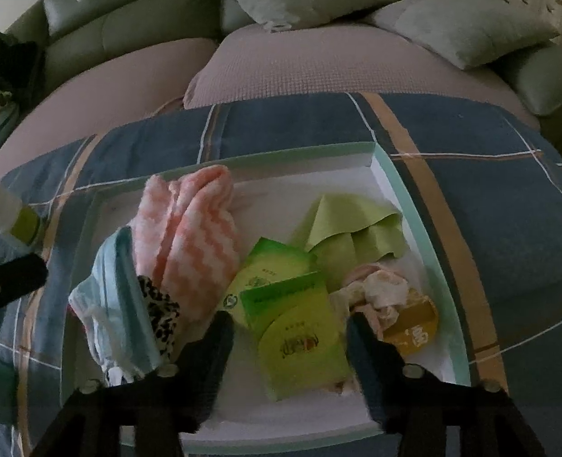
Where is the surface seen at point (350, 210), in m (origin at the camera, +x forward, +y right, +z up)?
(0.213, 0.054, 0.014)

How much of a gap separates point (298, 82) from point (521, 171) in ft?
1.139

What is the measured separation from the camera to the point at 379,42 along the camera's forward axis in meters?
0.473

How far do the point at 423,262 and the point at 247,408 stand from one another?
16.0cm

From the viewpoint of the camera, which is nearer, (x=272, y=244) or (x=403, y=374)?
(x=403, y=374)

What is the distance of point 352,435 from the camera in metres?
0.126

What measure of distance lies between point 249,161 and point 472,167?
23.9 cm

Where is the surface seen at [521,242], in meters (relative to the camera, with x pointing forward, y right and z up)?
(0.193, 0.230, -0.009)

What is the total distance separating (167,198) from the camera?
198 millimetres

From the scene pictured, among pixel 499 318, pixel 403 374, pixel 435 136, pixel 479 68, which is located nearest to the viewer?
pixel 403 374

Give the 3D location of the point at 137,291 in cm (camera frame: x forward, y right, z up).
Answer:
(12.9, -7.5, -3.2)

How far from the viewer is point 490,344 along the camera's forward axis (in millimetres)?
153

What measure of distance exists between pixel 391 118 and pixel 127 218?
0.323 m

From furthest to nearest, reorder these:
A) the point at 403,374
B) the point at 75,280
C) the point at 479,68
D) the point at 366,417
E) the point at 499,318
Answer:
1. the point at 479,68
2. the point at 75,280
3. the point at 499,318
4. the point at 366,417
5. the point at 403,374

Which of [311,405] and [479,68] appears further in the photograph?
[479,68]

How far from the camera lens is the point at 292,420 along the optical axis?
5.75 inches

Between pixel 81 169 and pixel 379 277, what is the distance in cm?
38.7

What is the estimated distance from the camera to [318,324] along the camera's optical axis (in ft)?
0.443

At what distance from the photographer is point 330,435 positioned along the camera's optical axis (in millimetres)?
138

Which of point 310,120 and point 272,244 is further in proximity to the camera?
point 310,120

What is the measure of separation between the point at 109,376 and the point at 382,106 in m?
0.406

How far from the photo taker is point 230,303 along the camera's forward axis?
0.170 m

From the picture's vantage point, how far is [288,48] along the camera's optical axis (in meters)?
0.475
